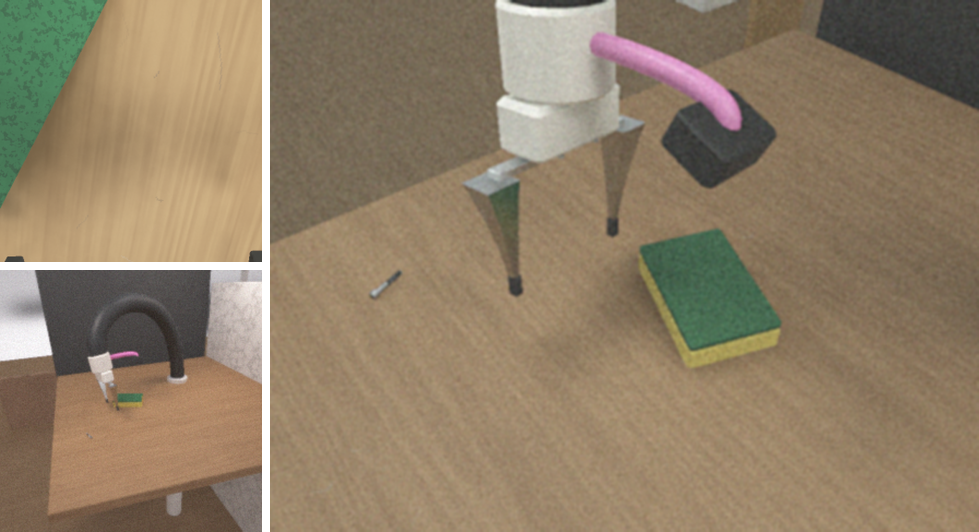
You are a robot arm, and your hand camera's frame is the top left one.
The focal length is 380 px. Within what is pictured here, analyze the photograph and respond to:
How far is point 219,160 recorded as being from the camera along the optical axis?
0.641 ft

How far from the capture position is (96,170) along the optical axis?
0.190m

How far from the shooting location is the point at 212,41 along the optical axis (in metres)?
0.176

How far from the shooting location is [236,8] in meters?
0.172

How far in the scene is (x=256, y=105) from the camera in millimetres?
188

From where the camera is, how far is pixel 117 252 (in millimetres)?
206

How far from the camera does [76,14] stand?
142 millimetres

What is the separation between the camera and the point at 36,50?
0.474 feet
